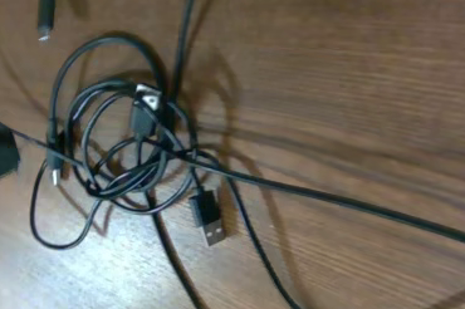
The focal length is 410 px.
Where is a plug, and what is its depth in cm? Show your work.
Pixel: (201, 201)
Edge pixels: (201, 190), (214, 244)
Apparent span = sqrt((214 - 201)^2 + (244 - 190)^2) = 56 px
True span ≈ 3.1 cm
Depth = focal length * true span / apparent span = 410 * 3.1 / 56 = 22.7 cm
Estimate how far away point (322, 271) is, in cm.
19.5
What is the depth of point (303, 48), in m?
0.18
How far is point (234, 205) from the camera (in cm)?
22.0
